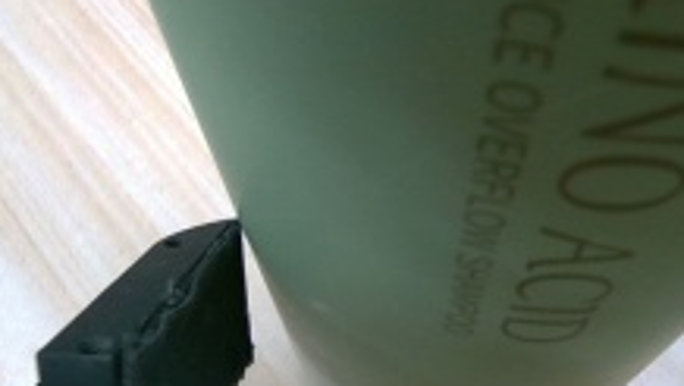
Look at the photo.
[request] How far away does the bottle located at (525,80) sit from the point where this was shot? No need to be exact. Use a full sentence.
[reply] The distance between the lens and the bottle located at (525,80) is 0.04m.
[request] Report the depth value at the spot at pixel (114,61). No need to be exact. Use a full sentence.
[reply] The image puts the spot at pixel (114,61) at a depth of 0.24m.
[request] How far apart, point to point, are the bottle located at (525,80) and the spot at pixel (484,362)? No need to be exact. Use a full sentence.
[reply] Measured in 3D, the distance from the bottle located at (525,80) to the spot at pixel (484,362) is 0.04m.
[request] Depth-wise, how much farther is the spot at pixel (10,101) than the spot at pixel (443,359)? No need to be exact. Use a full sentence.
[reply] Seen from the camera, the spot at pixel (10,101) lies further off than the spot at pixel (443,359) by about 0.16m.
